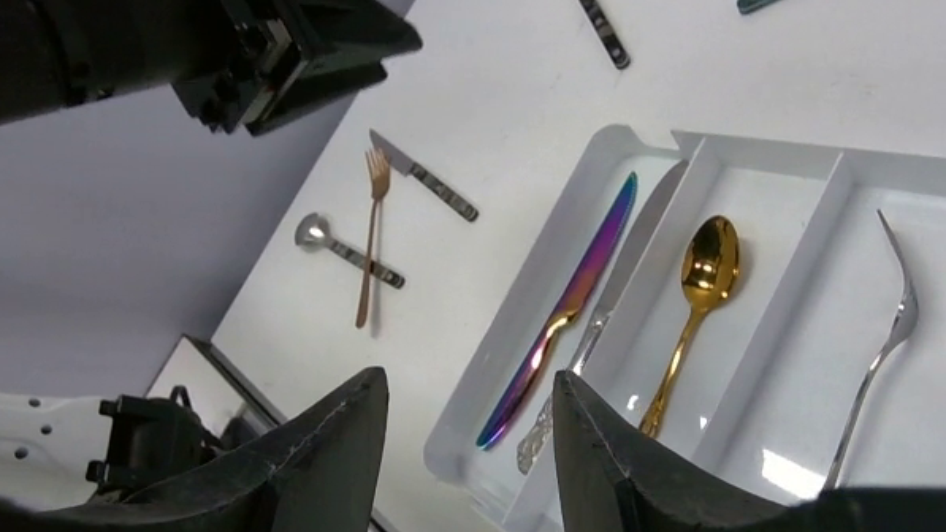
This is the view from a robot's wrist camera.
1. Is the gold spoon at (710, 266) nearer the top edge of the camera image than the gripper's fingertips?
Yes.
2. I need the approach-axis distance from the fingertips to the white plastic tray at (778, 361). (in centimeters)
Around 10.7 cm.
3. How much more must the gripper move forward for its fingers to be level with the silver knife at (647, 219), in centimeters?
Around 22.9 cm.
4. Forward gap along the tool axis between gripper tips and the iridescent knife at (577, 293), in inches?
Around 7.7 in.
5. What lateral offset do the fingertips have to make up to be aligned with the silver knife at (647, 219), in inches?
Right: 4.2 in.
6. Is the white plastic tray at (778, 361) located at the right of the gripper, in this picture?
Yes.
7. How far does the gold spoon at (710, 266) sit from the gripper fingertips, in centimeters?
Around 24.5 cm.
